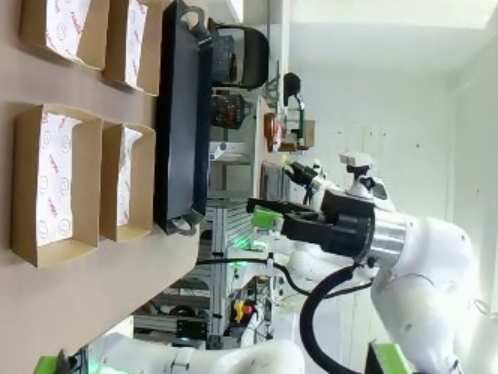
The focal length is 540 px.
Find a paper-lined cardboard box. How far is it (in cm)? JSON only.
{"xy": [30, 247], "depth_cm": 45.6}
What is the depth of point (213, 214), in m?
2.546
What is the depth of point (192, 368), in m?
1.006
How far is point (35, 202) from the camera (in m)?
0.452
